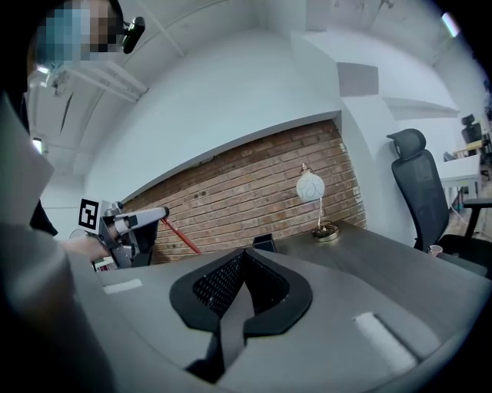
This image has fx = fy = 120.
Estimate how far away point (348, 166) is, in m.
0.621
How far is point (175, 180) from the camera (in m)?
0.889
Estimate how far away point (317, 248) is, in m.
0.451
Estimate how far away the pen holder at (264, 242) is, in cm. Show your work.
True size ≈ 9.2 cm
Opposite edges: (252, 242), (274, 242)
Size in the image = 274 - 252 = 22 px
Depth = focal length * true size / size in the image = 120 * 9.2 / 22 = 50.2 cm
